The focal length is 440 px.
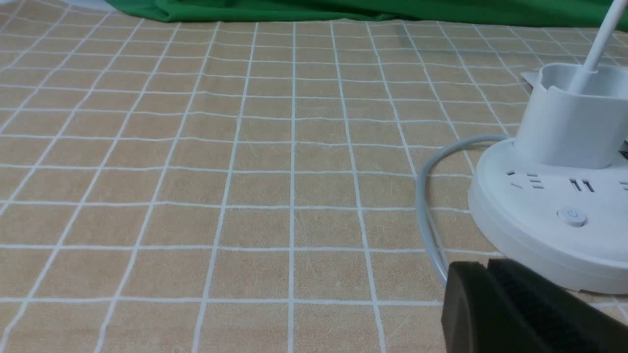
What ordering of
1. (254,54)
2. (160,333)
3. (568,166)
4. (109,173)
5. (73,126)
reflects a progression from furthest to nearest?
(254,54), (73,126), (109,173), (568,166), (160,333)

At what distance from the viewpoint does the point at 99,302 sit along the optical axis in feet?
0.871

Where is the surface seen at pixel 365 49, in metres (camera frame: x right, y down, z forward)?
(0.063, -0.168, 0.560)

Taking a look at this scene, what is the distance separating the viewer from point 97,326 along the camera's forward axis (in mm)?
253

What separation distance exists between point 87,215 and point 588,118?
35.3 cm

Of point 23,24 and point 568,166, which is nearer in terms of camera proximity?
point 568,166

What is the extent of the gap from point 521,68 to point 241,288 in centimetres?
42.9

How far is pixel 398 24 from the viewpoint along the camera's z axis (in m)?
0.625

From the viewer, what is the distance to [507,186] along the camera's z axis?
11.89 inches

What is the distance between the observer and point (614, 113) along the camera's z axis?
0.292 meters

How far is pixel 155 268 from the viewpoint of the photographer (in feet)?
0.936

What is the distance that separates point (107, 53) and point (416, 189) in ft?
1.371

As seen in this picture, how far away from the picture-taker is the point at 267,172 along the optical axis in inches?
14.24

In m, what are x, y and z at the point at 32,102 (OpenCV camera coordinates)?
(-0.284, -0.080, 0.446)

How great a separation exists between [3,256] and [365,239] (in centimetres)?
24.0

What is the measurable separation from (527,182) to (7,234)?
1.181ft

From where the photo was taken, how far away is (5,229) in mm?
310

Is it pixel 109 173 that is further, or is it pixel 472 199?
pixel 109 173

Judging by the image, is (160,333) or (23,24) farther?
(23,24)

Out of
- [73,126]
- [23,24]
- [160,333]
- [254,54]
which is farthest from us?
[23,24]

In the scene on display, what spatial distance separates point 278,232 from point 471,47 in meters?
0.397

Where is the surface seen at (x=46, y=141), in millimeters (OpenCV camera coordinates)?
(-238, -35, 393)

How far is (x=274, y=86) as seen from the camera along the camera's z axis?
479 mm
